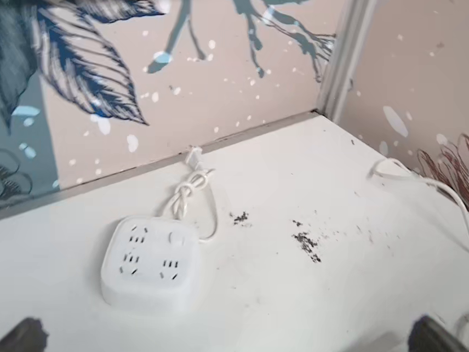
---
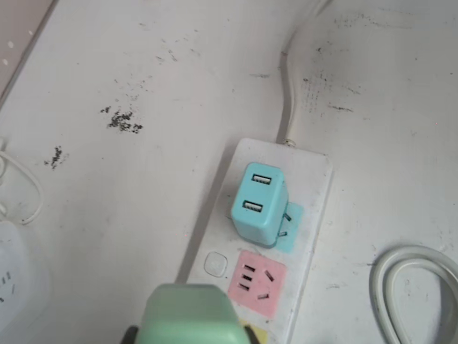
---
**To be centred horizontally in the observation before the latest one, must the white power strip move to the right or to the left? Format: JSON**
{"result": "right"}

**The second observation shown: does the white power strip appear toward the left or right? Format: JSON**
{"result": "right"}

